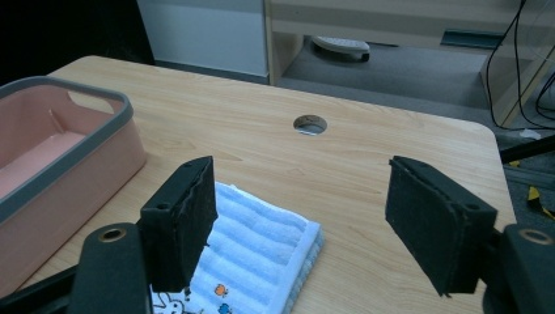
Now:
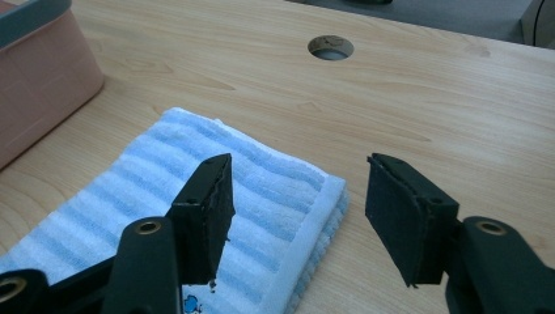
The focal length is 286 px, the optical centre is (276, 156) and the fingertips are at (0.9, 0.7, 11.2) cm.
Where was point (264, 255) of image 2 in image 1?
[269, 275]
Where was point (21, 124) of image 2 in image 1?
[97, 194]
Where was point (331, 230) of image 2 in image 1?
[312, 258]
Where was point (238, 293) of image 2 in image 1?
[254, 300]
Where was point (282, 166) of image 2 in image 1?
[278, 216]
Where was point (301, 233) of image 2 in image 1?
[292, 259]
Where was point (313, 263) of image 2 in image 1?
[301, 279]
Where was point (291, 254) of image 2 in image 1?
[286, 273]
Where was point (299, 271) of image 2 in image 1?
[291, 284]
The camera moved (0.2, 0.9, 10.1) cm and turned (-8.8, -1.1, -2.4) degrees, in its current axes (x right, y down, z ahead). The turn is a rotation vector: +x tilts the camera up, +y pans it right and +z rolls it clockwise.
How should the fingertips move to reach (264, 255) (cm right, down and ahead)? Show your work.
In image 1: (269, 275)
Lens distortion: small
Corrected for the turn = (269, 275) rotated by (8.8, 1.1, 2.4) degrees = (271, 226)
Disparity in y = 226 − 255 = -29 px
Pixels from centre = 226 − 156 = 70 px
Depth = (focal length × move down − pixels from centre × move ahead) / disparity = (286 × 0.9 − 70 × 10.1) / (-29) = (257.4 − 707) / (-29) = -449.6 / (-29) = 15.5 cm
Right of the camera = (x − centre x) × depth / focal length = (264 − 276) × 15.5 / 286 = -0.7 cm
Down from the camera = (y − centre y) × depth / focal length = (255 − 156) × 15.5 / 286 = 5.4 cm
Offset = (right, down, depth) − fingertips = (-0.7, 5.4, 15.5) − (0.9, 0.7, 11.2) = (-1.6, 4.7, 4.3) cm
Would the fingertips close on that exact spot? no
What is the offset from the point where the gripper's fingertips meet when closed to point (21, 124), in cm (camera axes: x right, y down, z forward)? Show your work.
In image 1: (97, 194)
Lens distortion: small
Corrected for the turn = (97, 194) rotated by (8.8, 1.1, 2.4) degrees = (105, 142)
Disparity in x = 105 − 21 = 84 px
Pixels from centre = 105 − 276 = -171 px
Depth = (focal length × move right − pixels from centre × move ahead) / disparity = (286 × 0.2 − (-171) × 10.1) / 84 = (57.2 − (-1727.1)) / 84 = 1784.3 / 84 = 21.2 cm
Right of the camera ≈ -19.2 cm
Down from the camera ≈ -2.4 cm
Offset = (right, down, depth) − fingertips = (-19.2, -2.4, 21.2) − (0.9, 0.7, 11.2) = (-20.1, -3.1, 10.0) cm
Would the fingertips close on that exact spot? no
